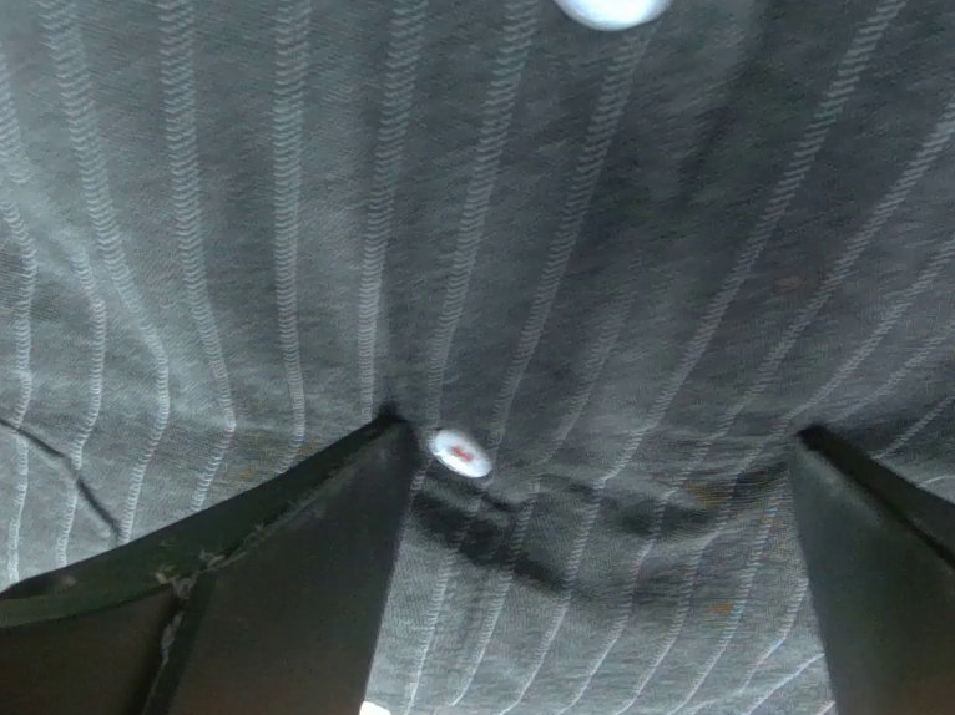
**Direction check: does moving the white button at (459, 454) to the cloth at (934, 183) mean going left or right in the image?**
right

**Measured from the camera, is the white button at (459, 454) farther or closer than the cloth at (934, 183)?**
farther

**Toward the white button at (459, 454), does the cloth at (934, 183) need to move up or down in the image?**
down

